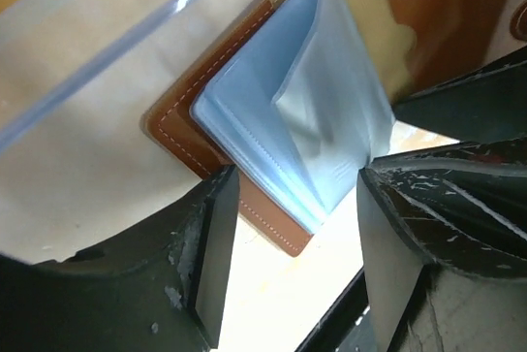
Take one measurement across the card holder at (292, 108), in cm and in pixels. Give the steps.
Physical size ≈ 6.9 cm
Opposite edges: (247, 173), (363, 43)
Size in pixels = √((363 − 247)² + (173 − 43)²) = 174 px
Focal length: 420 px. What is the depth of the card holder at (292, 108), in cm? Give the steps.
Distance from the camera = focal length × physical size ÷ size in pixels = 420 × 6.9 ÷ 174 = 16.7 cm
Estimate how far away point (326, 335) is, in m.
0.258
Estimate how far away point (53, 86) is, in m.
0.110
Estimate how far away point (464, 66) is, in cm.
19.0
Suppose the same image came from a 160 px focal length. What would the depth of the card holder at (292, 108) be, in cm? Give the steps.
Distance from the camera = focal length × physical size ÷ size in pixels = 160 × 6.9 ÷ 174 = 6.3 cm
